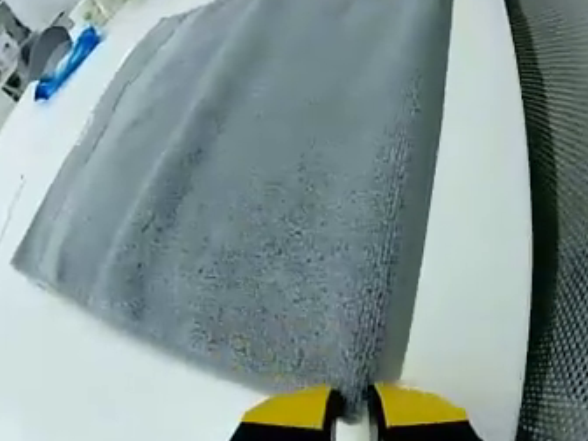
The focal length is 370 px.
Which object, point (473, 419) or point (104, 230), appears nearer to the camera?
point (473, 419)

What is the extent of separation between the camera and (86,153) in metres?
0.330

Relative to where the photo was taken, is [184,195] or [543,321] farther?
[184,195]

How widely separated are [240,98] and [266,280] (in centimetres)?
13.0

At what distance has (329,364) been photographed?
13.3 cm

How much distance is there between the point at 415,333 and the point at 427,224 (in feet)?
0.149

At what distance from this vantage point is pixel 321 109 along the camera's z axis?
0.198 metres

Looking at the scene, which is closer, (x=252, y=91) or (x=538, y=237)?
(x=538, y=237)

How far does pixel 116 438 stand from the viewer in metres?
0.168

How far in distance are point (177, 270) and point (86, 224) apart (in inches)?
5.13

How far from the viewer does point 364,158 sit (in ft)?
0.552

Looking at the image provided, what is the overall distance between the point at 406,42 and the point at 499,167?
102 mm

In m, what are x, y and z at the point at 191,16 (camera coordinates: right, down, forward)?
(-0.132, -0.237, 0.382)

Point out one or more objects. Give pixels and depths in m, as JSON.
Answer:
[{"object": "grey towel", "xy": [259, 160], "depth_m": 0.199}, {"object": "white table", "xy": [102, 387], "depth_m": 0.188}]

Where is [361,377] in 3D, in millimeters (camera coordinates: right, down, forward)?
(23, 58, 126)

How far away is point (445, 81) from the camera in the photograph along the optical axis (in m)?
0.177

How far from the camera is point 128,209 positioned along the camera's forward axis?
0.238m

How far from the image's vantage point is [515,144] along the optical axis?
143 millimetres
